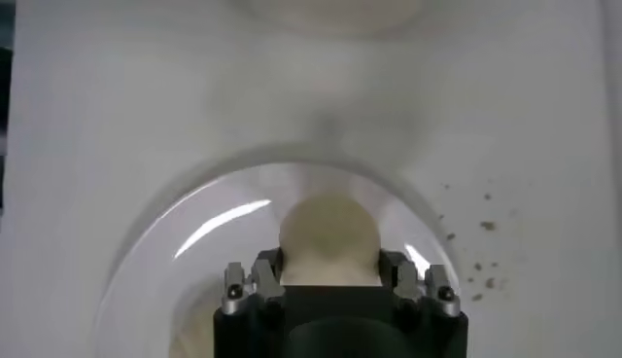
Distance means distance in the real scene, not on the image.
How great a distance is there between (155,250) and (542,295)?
0.405m

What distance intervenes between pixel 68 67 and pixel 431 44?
371mm

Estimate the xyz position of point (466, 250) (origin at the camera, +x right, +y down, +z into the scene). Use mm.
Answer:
(164, 75, 341)

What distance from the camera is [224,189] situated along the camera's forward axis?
295mm

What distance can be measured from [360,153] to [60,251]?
30.0 centimetres

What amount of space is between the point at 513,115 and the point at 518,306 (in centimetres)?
21.2

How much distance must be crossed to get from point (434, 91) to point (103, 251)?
1.219 feet

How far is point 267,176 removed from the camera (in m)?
0.303

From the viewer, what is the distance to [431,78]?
348 mm

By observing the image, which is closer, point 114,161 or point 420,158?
point 114,161

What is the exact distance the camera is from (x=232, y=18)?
32.6cm

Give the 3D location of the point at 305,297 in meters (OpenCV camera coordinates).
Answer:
(-0.004, 0.057, 0.155)

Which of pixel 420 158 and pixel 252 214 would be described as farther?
pixel 420 158

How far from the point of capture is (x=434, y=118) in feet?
1.134

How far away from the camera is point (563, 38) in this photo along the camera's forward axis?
0.371 m

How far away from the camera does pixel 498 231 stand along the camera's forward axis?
34.7cm

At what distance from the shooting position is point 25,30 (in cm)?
30.2

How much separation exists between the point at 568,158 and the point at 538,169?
0.040 meters

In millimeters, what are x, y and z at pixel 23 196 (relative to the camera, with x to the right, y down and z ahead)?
(-268, 14, 291)

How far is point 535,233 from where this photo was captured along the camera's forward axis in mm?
352
